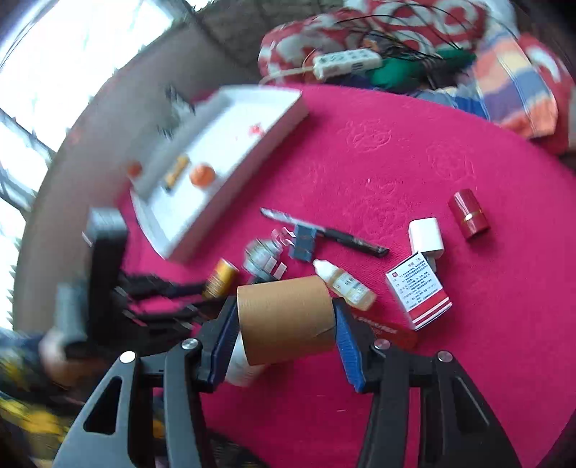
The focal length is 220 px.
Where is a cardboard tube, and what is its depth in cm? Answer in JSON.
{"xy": [287, 319], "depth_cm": 10.1}
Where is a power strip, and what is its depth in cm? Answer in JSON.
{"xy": [328, 65], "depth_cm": 29.8}
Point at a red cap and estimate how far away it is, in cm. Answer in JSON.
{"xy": [464, 207], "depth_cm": 14.1}
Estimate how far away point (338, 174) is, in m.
0.237
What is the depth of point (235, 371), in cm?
16.7
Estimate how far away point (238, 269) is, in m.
0.248
